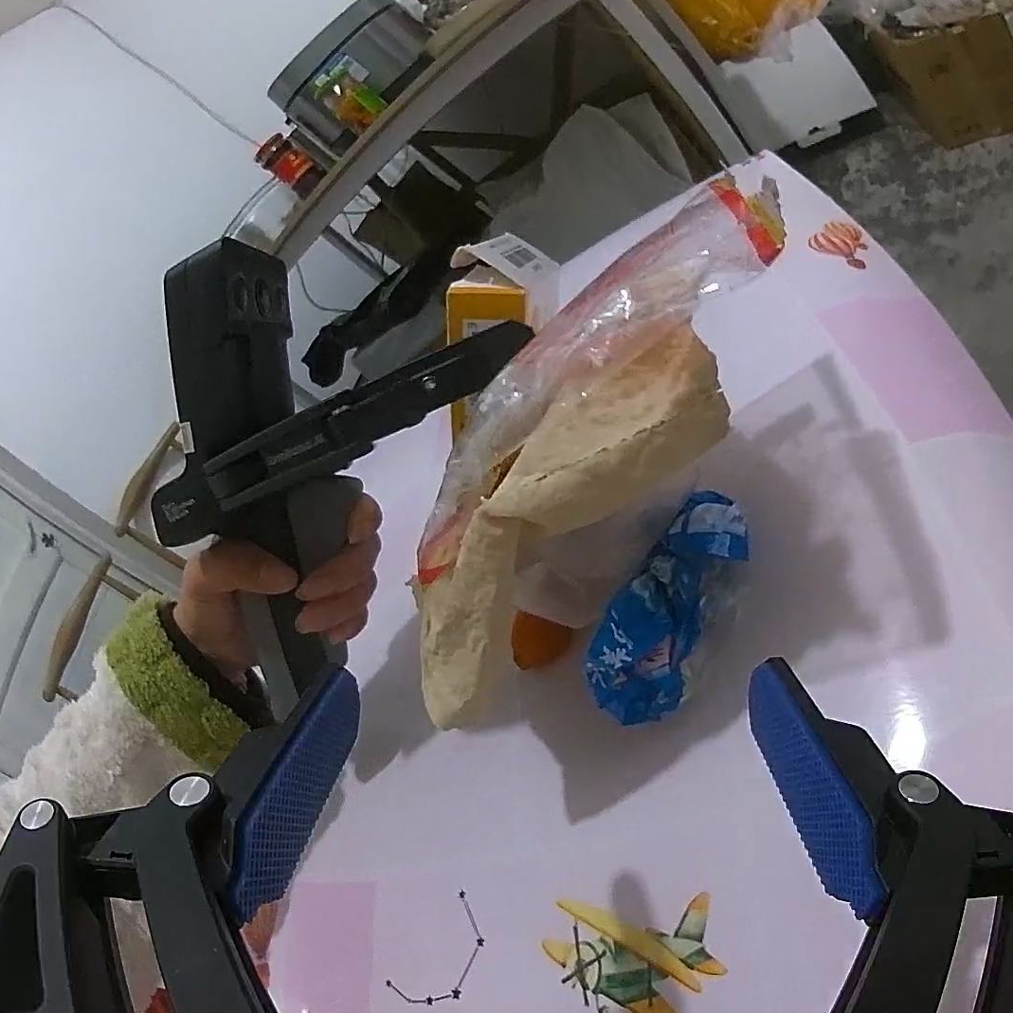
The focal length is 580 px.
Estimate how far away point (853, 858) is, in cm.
6.6
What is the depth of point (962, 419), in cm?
18.6
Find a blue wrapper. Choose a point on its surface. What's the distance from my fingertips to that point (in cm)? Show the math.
Where the fingertips would meet: pixel (562, 681), depth ≈ 12.9 cm
Blue wrapper: pixel (648, 631), depth ≈ 17.9 cm
Forward = object depth - fingertip depth = 17.9 - 12.9 = 5.0 cm
Right of the fingertips ≈ 2.7 cm
Down from the fingertips ≈ -0.2 cm
Straight-line distance = √(forward² + right² + down²) = √(5.0² + 2.7² + (-0.2)²) = 5.7 cm
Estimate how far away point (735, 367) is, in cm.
28.1
